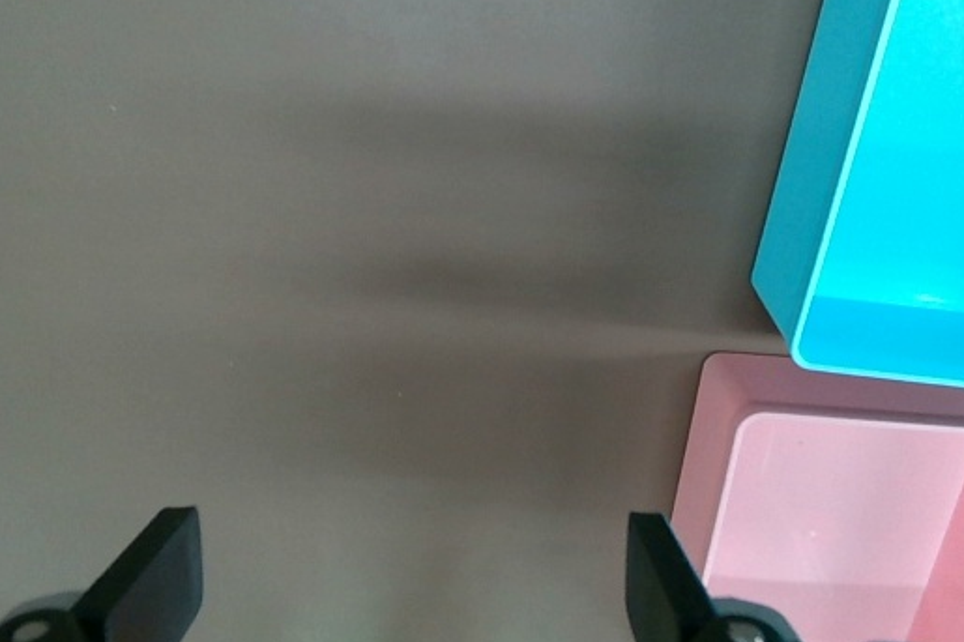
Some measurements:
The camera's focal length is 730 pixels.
### Which side of the blue bin @ (839, 133) would you tap to send it away from the middle of the picture, left or right?
(A) left
(B) right
A

### If the goal is to get the pink bin @ (708, 510) nearer the photo's vertical midline, should I tap its left or right side?
(A) left
(B) right
B

### With the camera held level facing north, which way from centre lies the blue bin @ (839, 133), east or west?
(A) west
(B) east
B

### Want the pink bin @ (708, 510) farther from the image centre? Push it from which side, right or left?
(A) left
(B) right
A

